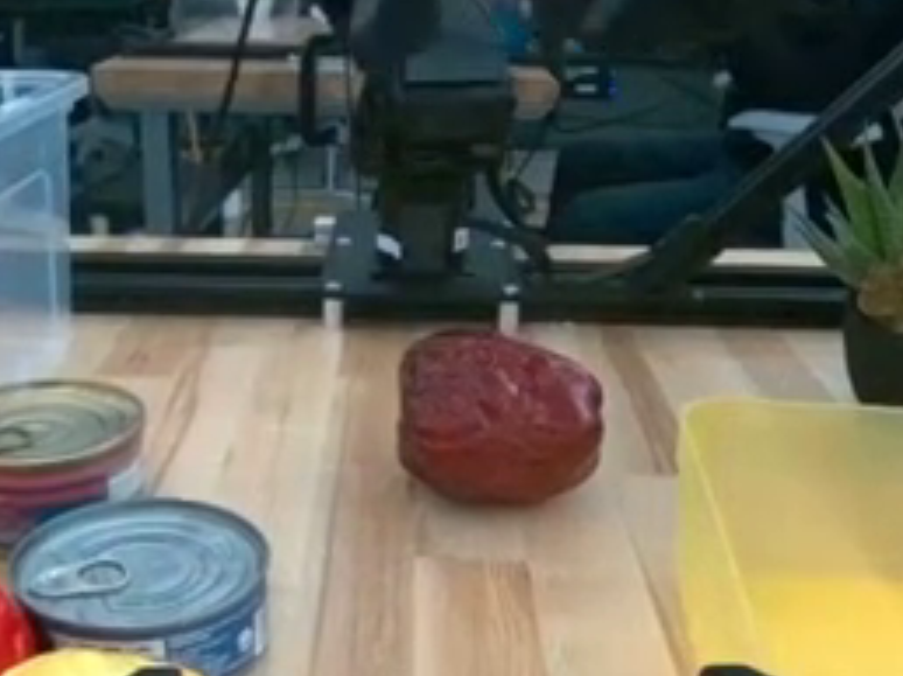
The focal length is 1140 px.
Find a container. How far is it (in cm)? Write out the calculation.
Position in the image: (134, 576)
Opposite edges: (20, 549), (265, 607)
Size in the image = √((265 - 20)² + (607 - 549)²) = 252 px
True size ≈ 8.6 cm
Distance from the camera = focal length × true size / size in the image = 1140 × 8.6 / 252 = 38.9 cm
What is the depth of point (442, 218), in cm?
67.7
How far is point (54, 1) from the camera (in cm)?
341.4
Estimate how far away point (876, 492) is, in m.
0.420
